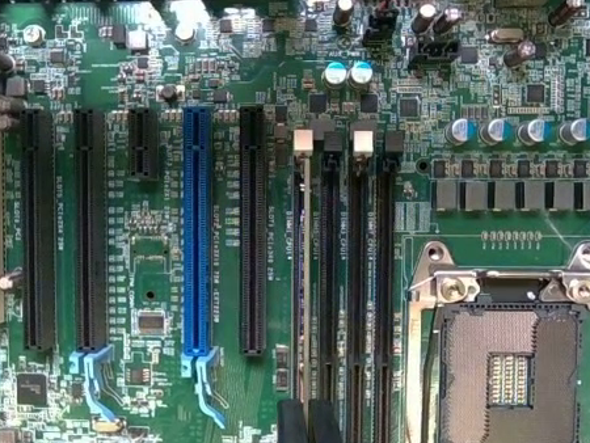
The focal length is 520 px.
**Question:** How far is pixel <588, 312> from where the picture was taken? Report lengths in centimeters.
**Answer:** Pixel <588, 312> sits about 19.6 cm away.

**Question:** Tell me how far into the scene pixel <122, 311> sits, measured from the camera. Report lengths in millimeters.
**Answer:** It's 194 mm away.

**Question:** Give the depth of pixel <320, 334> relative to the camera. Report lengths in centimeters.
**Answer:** Estimated at 19.4 cm.

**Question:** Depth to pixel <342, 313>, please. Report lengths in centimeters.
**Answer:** Pixel <342, 313> sits about 19.4 cm away.

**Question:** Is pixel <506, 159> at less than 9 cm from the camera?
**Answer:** no

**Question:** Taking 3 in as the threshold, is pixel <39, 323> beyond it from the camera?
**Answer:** yes

